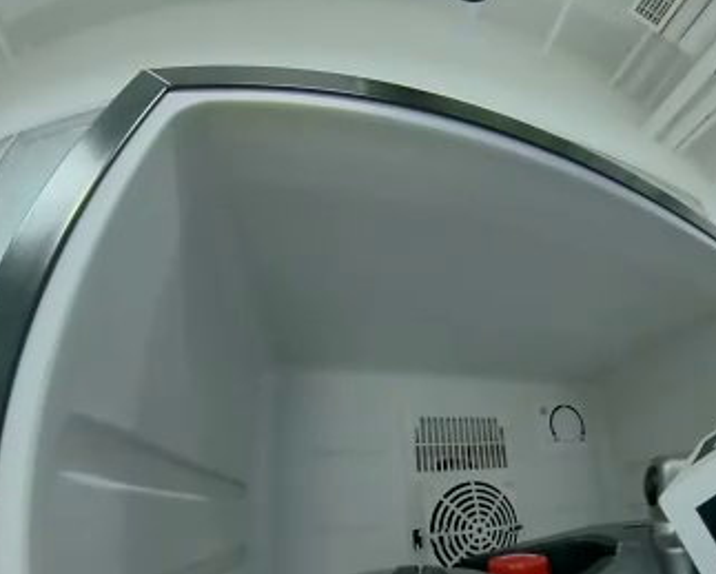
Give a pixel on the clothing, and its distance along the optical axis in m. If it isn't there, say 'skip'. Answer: skip
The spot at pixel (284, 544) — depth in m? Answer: 0.20 meters.
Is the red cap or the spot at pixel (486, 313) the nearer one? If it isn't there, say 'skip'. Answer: The red cap.
